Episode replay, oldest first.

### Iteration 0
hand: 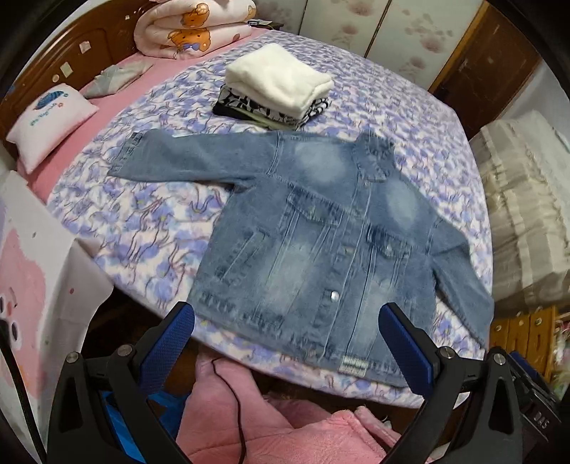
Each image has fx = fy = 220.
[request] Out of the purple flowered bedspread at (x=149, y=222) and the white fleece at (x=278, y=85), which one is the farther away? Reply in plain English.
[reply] Given the purple flowered bedspread at (x=149, y=222) and the white fleece at (x=278, y=85), the farther one from the lens is the white fleece.

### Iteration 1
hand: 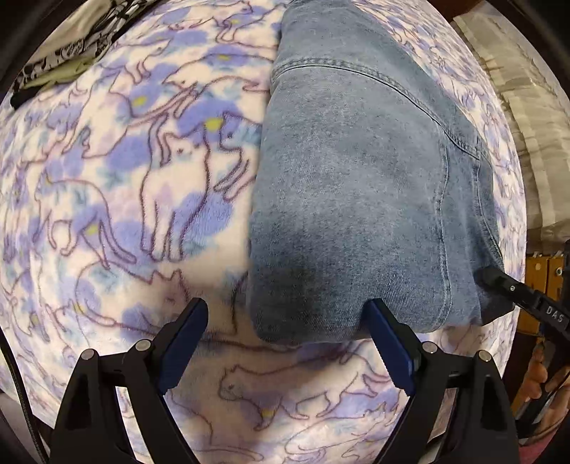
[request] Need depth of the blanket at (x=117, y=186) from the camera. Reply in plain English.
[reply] Measured from the camera, the blanket at (x=117, y=186) is 11.4 cm away.
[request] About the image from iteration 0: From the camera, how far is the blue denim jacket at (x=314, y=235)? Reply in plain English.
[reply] The distance between the lens and the blue denim jacket at (x=314, y=235) is 46.9 cm.

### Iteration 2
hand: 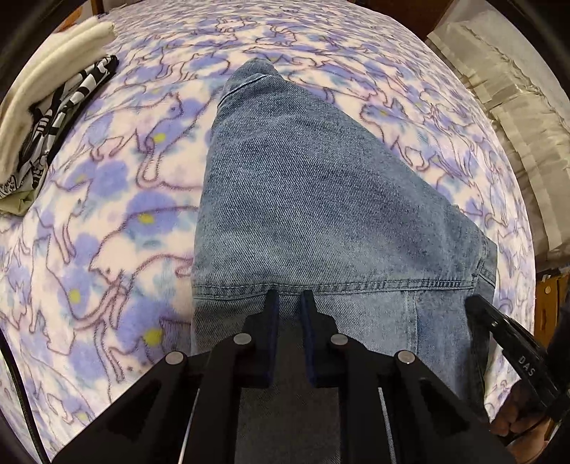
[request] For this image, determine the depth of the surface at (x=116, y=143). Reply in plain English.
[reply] The photo places the surface at (x=116, y=143) at a depth of 12.5 cm.
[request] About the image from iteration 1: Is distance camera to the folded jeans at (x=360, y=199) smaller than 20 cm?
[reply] yes
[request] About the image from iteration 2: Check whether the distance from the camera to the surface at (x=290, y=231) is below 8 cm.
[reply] no
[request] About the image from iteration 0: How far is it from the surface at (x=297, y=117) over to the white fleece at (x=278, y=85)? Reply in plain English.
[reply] The Euclidean distance from the surface at (x=297, y=117) to the white fleece at (x=278, y=85) measures 10.9 cm.
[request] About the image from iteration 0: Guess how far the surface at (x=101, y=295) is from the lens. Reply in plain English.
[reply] The distance from the camera to the surface at (x=101, y=295) comes out to 35.1 cm.
